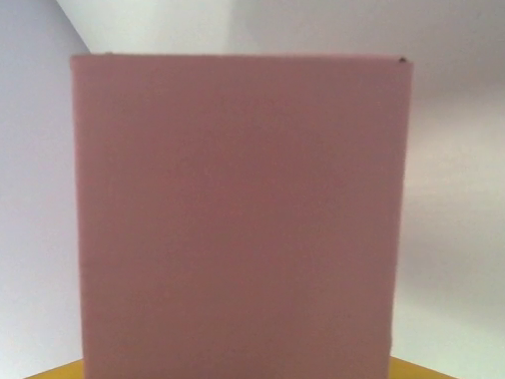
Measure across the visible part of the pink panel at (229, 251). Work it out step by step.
Actual size: about 4.2 cm
Edges: (79, 251), (396, 251)
Apparent size = 396 - 79 = 317 px
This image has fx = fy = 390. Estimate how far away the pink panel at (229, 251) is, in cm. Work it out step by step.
Depth = focal length * actual size / apparent size = 390 * 4.2 / 317 = 5.2 cm
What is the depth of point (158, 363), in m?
0.053
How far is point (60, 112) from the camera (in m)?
0.663
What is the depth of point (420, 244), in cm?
16.7
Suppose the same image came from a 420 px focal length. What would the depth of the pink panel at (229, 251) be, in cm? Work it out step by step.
Depth = focal length * actual size / apparent size = 420 * 4.2 / 317 = 5.6 cm
